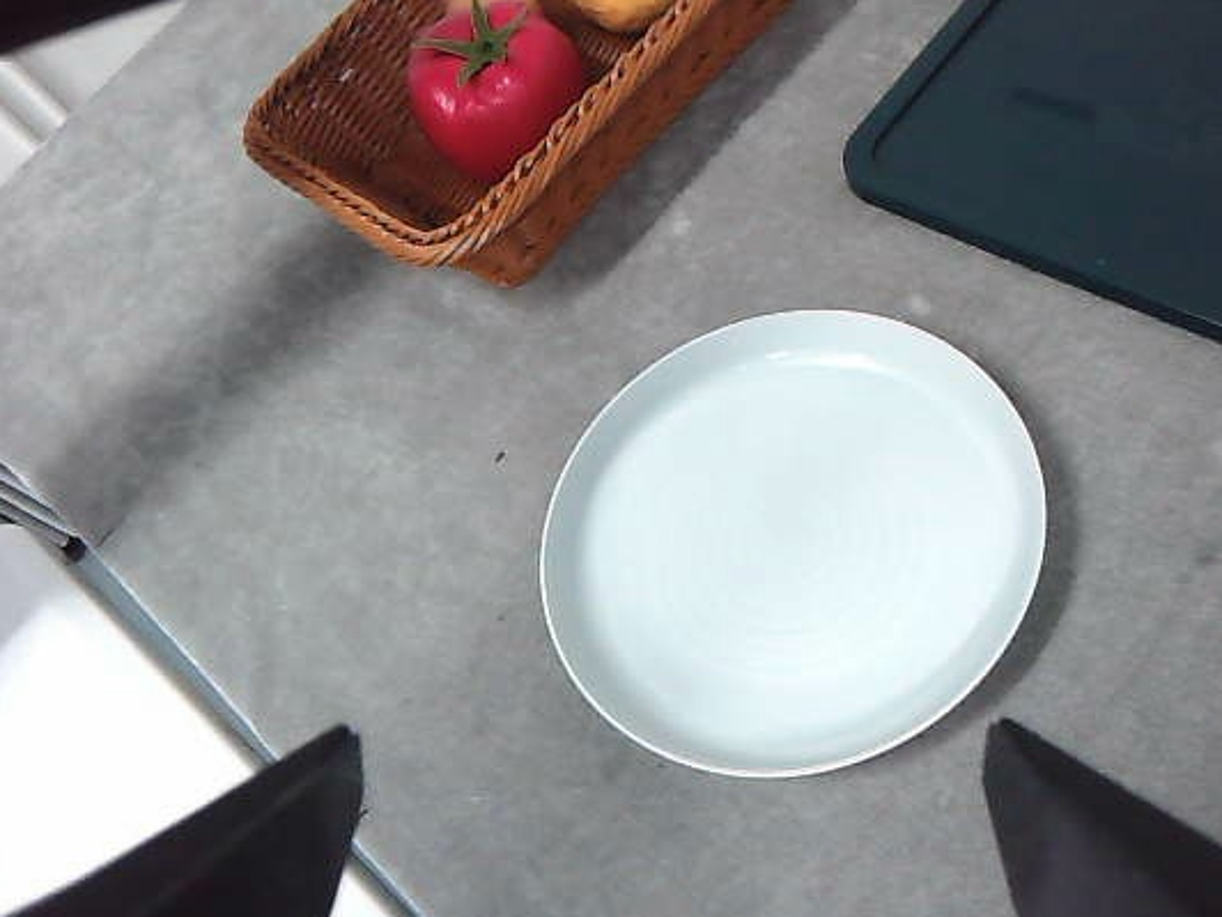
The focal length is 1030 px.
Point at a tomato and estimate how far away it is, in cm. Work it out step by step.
Pixel: (490, 79)
Edge pixels: (431, 141), (544, 17)
Apparent size = sqrt((544 - 431)^2 + (141 - 17)^2) = 168 px
Real size: about 7.9 cm
Distance = focal length * real size / apparent size = 1030 * 7.9 / 168 = 48.4 cm
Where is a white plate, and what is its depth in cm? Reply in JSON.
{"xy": [793, 541], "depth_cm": 38.2}
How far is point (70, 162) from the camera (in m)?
0.684
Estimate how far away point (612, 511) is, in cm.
41.2
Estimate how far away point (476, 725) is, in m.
0.396
